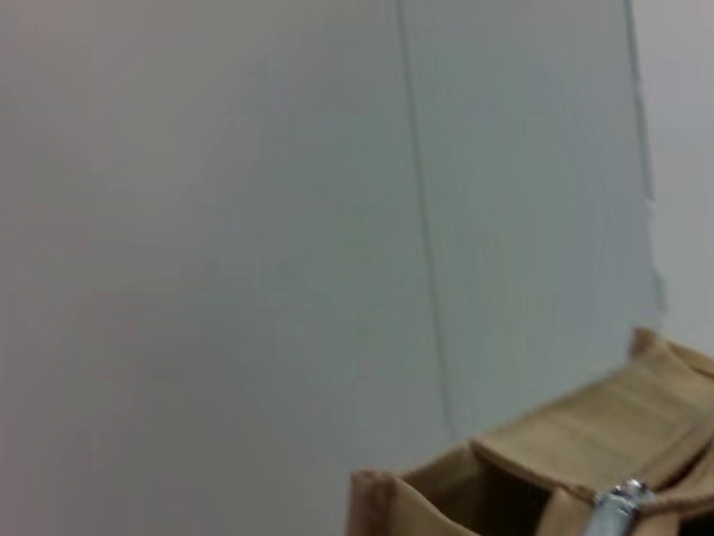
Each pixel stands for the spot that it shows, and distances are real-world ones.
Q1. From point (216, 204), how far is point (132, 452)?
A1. 5.9 inches.

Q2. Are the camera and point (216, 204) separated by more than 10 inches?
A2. Yes.

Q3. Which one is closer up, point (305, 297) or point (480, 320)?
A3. Point (305, 297).

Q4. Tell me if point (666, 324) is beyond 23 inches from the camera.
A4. Yes.

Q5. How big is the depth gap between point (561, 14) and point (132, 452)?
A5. 14.9 inches.

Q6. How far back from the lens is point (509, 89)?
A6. 29.8 inches.

